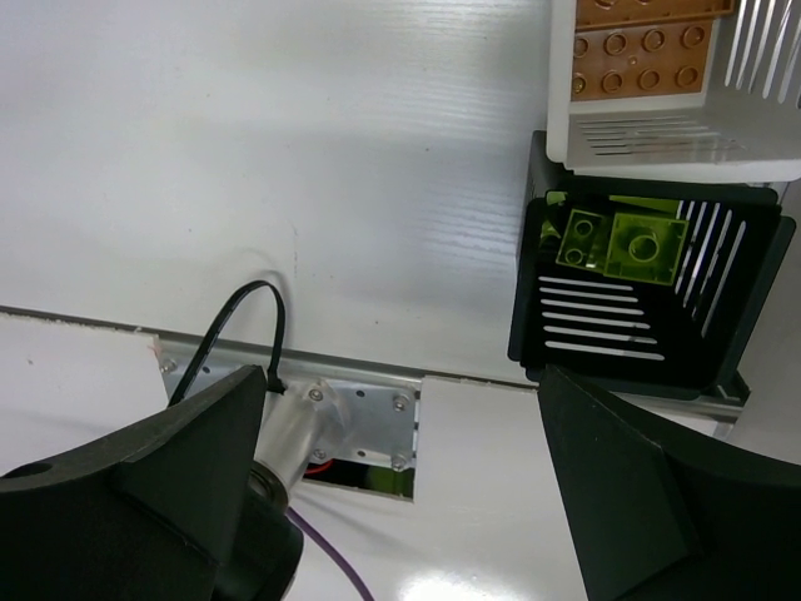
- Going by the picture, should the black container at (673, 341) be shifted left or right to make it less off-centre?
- left
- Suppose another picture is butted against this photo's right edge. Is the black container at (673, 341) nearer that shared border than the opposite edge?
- yes
